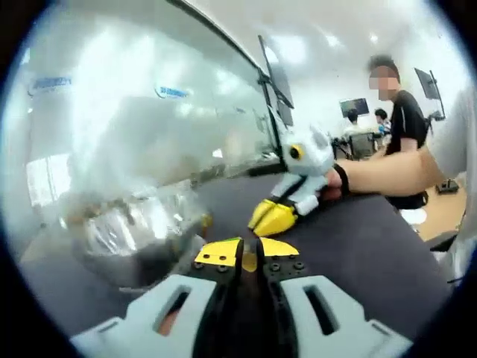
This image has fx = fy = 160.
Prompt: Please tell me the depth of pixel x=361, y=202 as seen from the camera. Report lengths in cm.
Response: 23.8 cm

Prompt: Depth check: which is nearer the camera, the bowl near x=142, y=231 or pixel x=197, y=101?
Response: the bowl near x=142, y=231

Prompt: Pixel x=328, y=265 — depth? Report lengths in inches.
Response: 5.2 in

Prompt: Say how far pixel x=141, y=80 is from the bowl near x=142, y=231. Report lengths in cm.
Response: 69.3 cm

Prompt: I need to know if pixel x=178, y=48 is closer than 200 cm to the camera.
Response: yes

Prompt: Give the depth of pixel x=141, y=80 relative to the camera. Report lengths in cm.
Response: 51.7 cm

